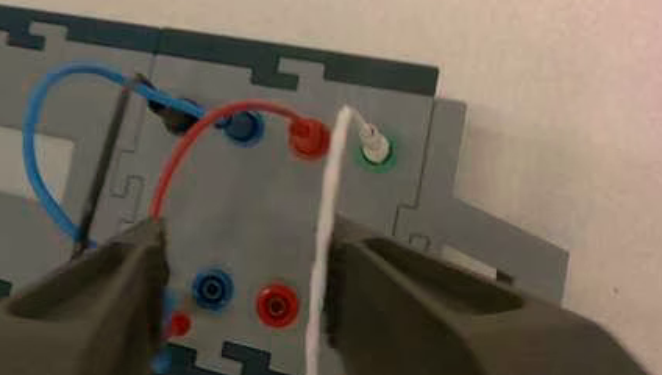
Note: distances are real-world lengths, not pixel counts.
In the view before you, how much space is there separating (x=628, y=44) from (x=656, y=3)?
0.070ft

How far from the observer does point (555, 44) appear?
0.313 metres

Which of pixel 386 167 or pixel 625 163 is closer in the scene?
pixel 386 167

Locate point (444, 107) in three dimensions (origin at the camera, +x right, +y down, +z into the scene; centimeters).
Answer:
(3.6, -2.7, 22.9)

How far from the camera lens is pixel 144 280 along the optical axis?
111 millimetres

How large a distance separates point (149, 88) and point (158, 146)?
0.85 inches

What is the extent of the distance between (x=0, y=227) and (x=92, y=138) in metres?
0.050

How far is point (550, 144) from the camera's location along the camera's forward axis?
31.1 cm

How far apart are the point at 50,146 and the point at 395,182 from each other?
12.7 centimetres

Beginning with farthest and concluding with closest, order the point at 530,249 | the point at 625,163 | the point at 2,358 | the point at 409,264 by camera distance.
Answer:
the point at 625,163
the point at 530,249
the point at 409,264
the point at 2,358

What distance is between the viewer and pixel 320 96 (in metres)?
0.231

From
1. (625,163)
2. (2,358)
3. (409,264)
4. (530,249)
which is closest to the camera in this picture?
(2,358)

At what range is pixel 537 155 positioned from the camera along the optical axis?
12.26 inches

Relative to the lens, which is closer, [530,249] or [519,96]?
[530,249]

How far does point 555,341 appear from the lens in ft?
0.287

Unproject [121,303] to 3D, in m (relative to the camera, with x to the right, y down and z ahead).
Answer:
(-0.030, 0.017, 0.093)

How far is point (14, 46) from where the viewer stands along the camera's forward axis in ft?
0.787

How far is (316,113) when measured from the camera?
0.757 ft

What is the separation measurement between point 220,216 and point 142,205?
2.9 centimetres

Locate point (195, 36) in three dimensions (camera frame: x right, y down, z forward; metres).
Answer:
(-0.049, -0.055, 0.235)

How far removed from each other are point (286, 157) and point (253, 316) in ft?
0.182

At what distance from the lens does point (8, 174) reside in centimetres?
23.9

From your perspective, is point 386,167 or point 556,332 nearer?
point 556,332
